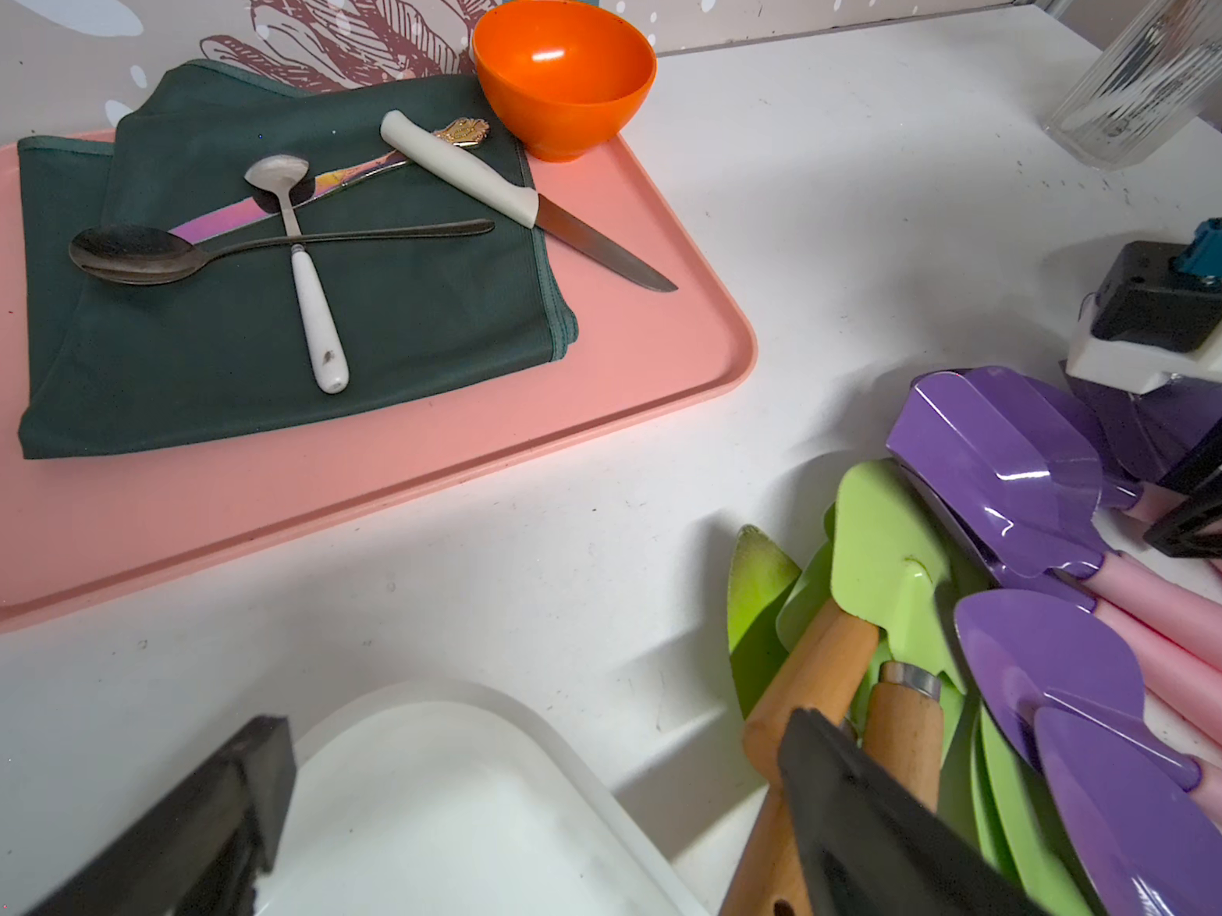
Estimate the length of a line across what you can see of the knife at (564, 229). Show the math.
True size ≈ 19.8 cm
Edges: (382, 122), (670, 291)
Size in the image = √((670 − 382)² + (291 − 122)²) = 334 px
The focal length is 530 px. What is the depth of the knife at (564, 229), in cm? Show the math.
Distance = focal length × true size / size in the image = 530 × 19.8 / 334 = 31.4 cm
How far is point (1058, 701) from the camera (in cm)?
20.5
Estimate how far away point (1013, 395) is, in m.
0.255
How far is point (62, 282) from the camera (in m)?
0.258
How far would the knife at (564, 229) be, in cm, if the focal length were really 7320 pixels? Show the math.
Distance = focal length × true size / size in the image = 7320 × 19.8 / 334 = 433.9 cm
